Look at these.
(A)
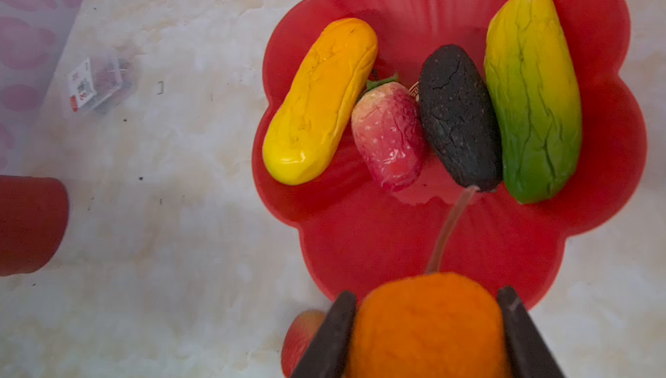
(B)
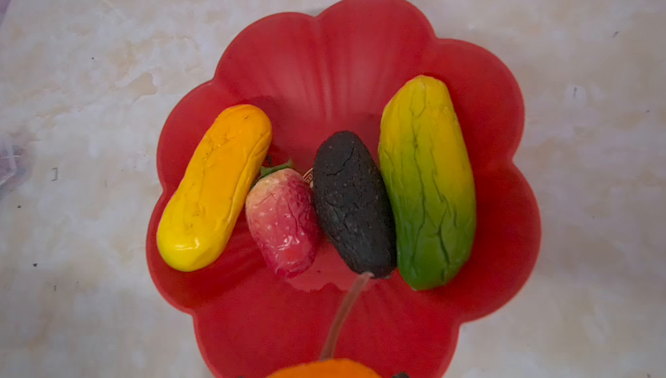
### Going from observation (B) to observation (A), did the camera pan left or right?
left

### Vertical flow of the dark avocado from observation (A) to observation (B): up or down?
down

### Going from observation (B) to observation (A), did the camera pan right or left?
left

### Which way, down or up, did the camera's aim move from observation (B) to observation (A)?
down

